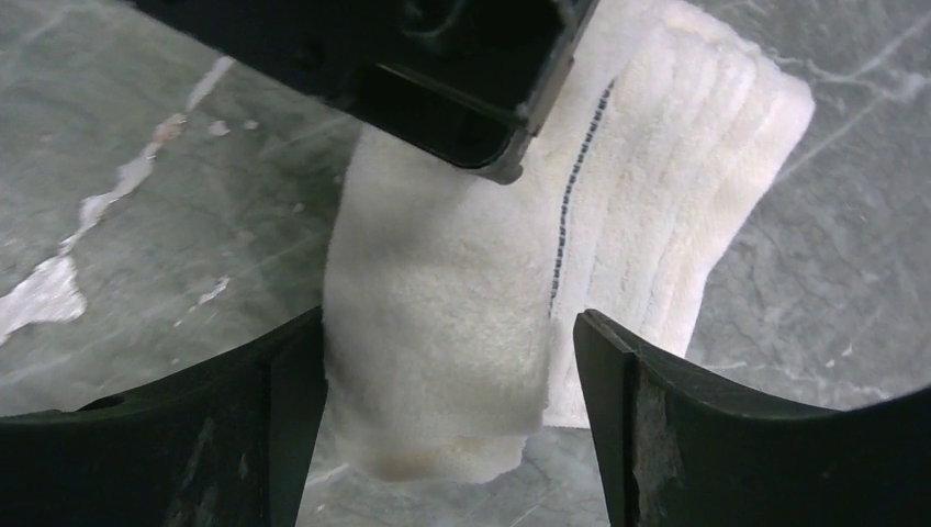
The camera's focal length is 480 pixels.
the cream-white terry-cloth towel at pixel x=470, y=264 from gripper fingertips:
3.5 cm.
